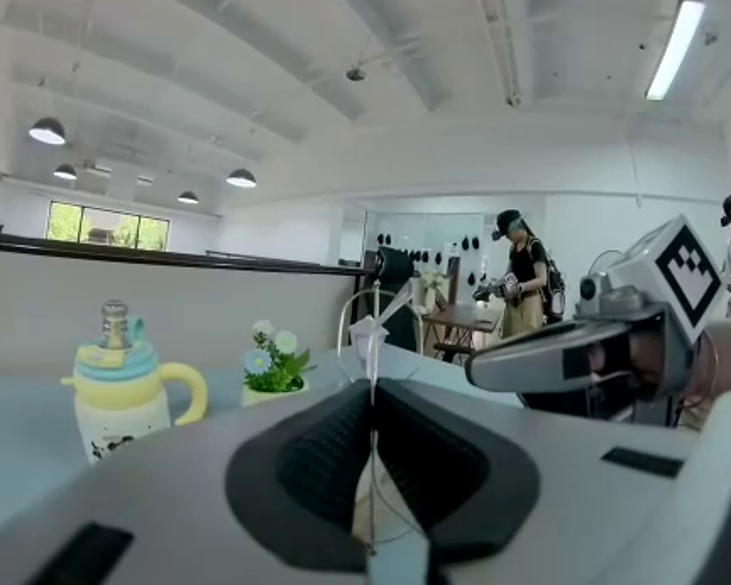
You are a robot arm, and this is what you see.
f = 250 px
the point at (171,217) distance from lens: 470 centimetres.
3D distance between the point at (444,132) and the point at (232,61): 317 centimetres.
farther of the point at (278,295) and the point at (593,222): The point at (593,222).
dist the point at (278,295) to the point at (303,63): 356 centimetres.
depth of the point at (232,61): 236 centimetres.
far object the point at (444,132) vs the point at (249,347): The point at (444,132).
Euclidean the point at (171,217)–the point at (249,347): 584 centimetres.
